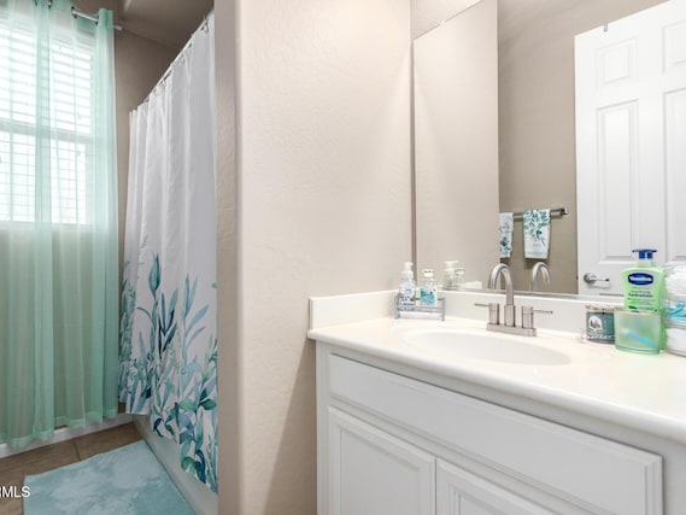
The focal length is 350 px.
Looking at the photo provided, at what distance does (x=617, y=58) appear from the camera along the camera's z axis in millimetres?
964

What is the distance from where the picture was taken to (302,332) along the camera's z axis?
1063 millimetres

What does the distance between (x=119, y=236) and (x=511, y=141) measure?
2137 millimetres

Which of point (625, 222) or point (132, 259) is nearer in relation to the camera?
point (625, 222)

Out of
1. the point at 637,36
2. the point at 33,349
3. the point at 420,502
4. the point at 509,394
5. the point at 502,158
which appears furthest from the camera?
the point at 33,349

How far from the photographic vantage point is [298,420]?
41.5 inches

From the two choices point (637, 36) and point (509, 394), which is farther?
point (637, 36)

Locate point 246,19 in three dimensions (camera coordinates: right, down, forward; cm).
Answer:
(-26, -64, 95)

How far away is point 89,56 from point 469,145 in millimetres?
2095

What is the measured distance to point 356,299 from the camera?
1.18 metres

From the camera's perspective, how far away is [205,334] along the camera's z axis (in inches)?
50.1

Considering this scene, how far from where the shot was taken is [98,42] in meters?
1.92

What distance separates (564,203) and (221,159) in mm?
1012

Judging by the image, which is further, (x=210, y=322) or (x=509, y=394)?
(x=210, y=322)

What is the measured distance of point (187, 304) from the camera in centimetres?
136

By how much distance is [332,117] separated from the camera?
3.77 ft

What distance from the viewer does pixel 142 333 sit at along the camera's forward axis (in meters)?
1.80

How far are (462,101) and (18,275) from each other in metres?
2.19

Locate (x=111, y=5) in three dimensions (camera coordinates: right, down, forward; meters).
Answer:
(-1.38, -1.50, 2.05)

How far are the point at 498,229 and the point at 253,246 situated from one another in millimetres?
808

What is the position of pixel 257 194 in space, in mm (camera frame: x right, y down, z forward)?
(-239, -174, 974)

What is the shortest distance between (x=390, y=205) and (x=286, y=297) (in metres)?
0.56

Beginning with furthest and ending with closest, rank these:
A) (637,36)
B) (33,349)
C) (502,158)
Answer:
(33,349)
(502,158)
(637,36)
